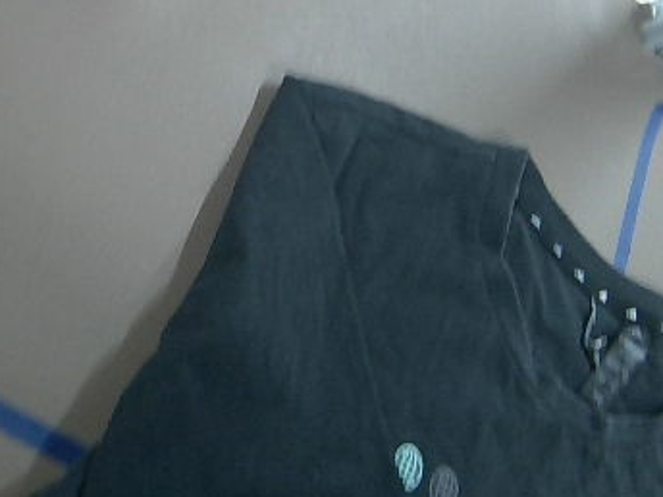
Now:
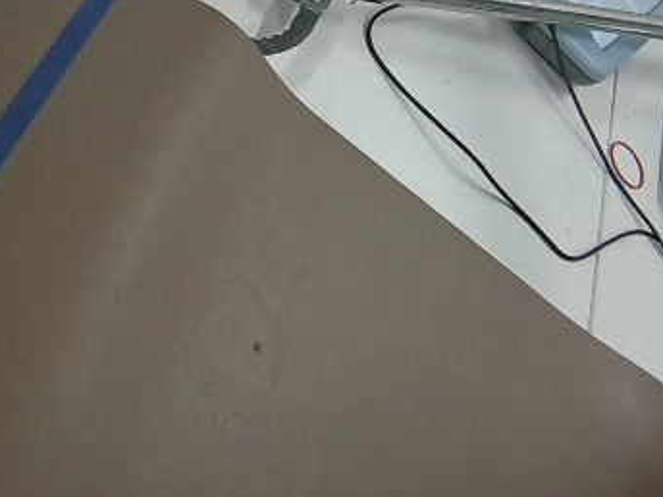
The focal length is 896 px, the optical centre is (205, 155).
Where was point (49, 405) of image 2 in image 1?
out of view
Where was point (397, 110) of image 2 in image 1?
out of view
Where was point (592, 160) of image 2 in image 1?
out of view
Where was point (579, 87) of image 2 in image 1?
out of view
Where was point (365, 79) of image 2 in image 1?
out of view
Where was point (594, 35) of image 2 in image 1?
out of view
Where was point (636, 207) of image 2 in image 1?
out of view
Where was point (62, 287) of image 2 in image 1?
out of view
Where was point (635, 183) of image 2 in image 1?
out of view
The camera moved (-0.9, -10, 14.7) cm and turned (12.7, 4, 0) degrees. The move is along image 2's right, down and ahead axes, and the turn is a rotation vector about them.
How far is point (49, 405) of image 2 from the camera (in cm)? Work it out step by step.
Same point in image 1: out of view, so can't triangulate
Estimated depth ≈ 28.2 cm
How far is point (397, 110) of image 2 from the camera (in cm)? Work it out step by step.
Same point in image 1: out of view, so can't triangulate
Estimated depth ≈ 60.7 cm
